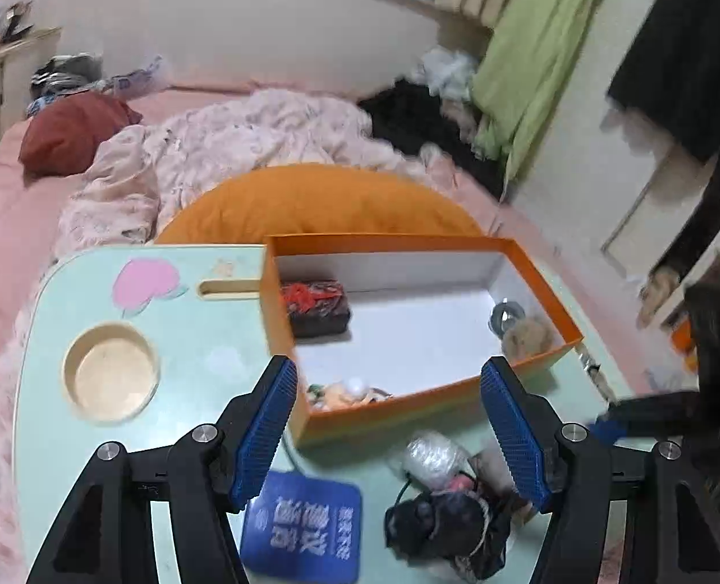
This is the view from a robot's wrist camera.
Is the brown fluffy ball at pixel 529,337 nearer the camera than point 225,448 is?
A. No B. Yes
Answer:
A
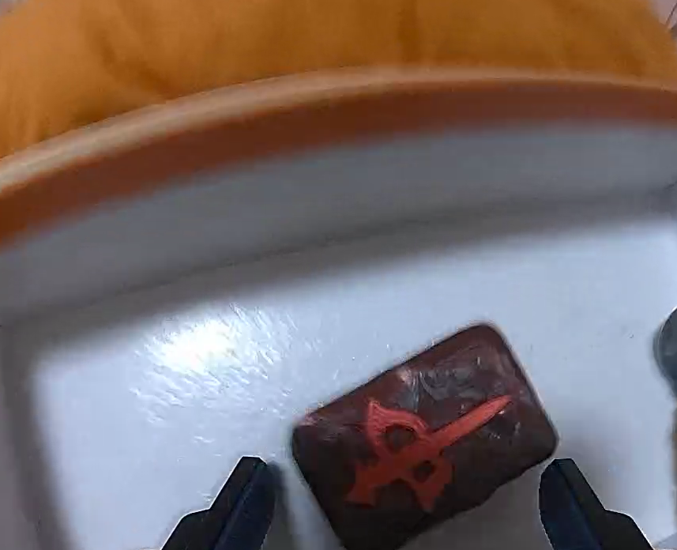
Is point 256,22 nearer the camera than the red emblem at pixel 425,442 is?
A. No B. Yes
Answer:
A
